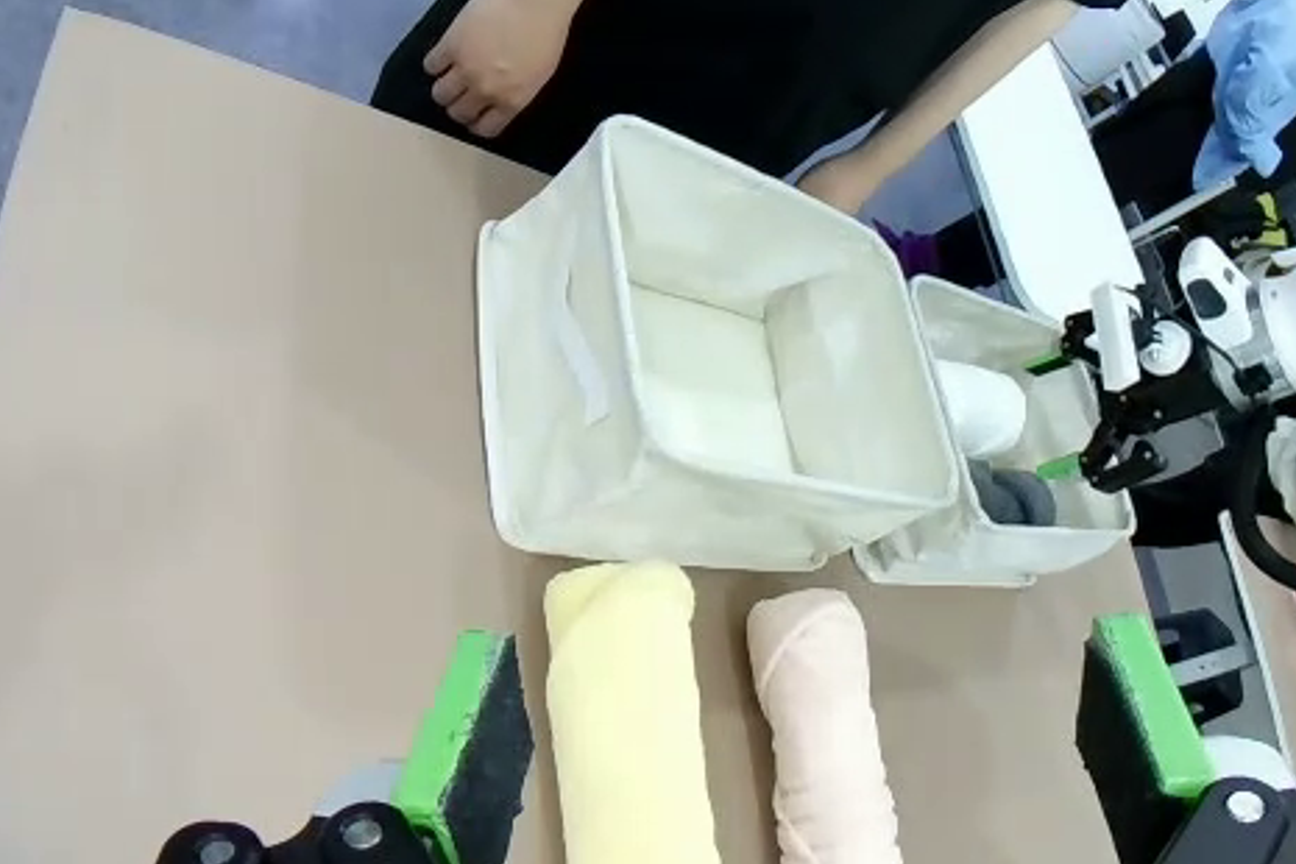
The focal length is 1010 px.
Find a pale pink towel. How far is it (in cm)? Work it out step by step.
Pixel: (806, 636)
Opposite edges: (775, 767), (880, 752)
Size in pixels = sqrt((880 - 775)^2 + (767 - 752)^2) = 106 px
Real size ≈ 6.5 cm
Distance from the camera = focal length * real size / size in pixels = 1010 * 6.5 / 106 = 61.9 cm
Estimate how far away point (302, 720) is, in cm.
41.1
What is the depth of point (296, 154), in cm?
53.8
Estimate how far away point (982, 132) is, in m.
1.442
